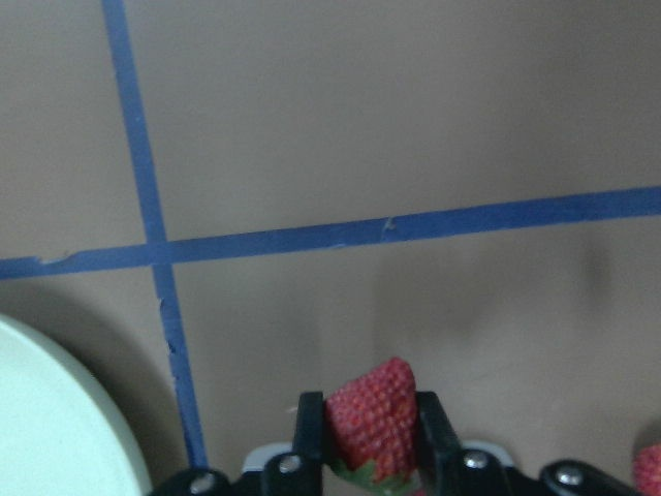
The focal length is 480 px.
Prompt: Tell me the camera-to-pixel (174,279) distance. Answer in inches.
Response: 8.1 in

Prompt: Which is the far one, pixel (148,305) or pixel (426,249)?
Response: pixel (148,305)

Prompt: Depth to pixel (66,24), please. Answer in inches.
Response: 7.7 in

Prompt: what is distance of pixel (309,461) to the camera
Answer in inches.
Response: 4.5 in

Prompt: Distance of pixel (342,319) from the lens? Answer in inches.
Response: 7.6 in

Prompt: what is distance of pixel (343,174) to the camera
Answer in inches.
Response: 7.2 in

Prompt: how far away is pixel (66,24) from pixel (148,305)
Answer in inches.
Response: 4.8 in

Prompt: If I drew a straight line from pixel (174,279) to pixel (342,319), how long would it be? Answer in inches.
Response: 2.9 in

